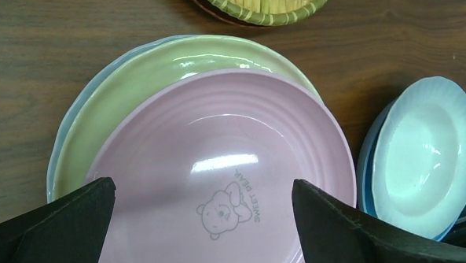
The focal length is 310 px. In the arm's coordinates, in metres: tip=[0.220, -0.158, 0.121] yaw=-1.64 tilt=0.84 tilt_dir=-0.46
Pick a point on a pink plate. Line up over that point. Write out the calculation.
Pink plate: at (204, 161)
Where the gripper would land: (173, 166)
Error right in the image: about 0.021 m
Error up in the image: about 0.001 m
Image right, in the arm's axes = (cos(yaw), sin(yaw)) = (cos(-1.64), sin(-1.64)) = (-0.069, -0.998)
Image up, in the arm's axes = (-sin(yaw), cos(yaw)) = (0.998, -0.069)
Move = error right * image right + error up * image up = 0.021 * (-0.069, -0.998) + 0.001 * (0.998, -0.069) = (0.000, -0.021) m
Goal = tip + move = (0.220, -0.158) + (0.000, -0.021) = (0.220, -0.179) m
Length of the move = sqrt(0.000^2 + (-0.021)^2) = 0.021 m
Lined up before the move (within 0.02 m)? 0.021 >= 0.02, so no
